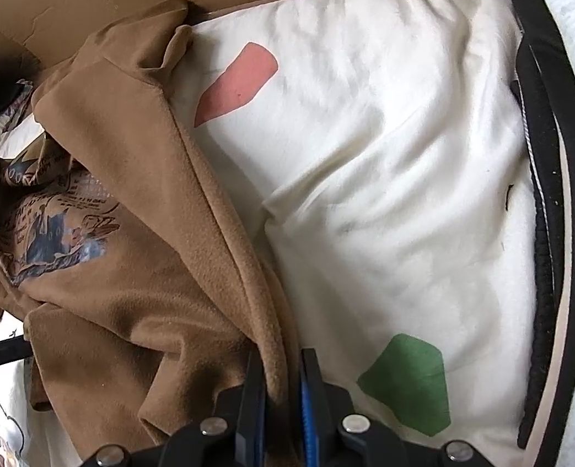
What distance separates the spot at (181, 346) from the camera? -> 14.3 centimetres from the camera.
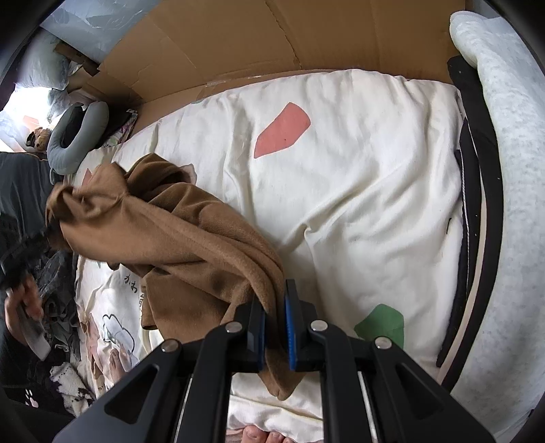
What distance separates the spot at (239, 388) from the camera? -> 18.0 centimetres from the camera.
